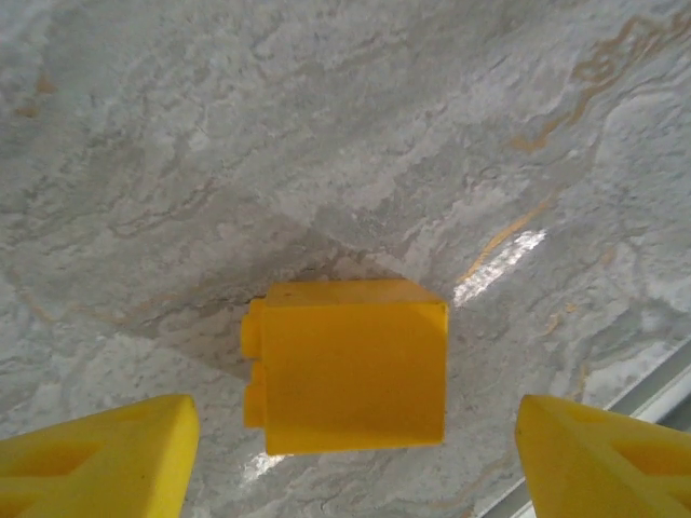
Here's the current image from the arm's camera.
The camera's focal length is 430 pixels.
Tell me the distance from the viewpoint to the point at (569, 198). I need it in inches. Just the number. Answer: 4.8
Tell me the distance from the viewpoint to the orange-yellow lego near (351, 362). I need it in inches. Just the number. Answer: 3.5
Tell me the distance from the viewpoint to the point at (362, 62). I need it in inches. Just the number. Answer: 4.4
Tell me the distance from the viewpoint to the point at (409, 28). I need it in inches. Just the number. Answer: 4.4
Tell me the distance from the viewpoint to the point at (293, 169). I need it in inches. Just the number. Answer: 4.4
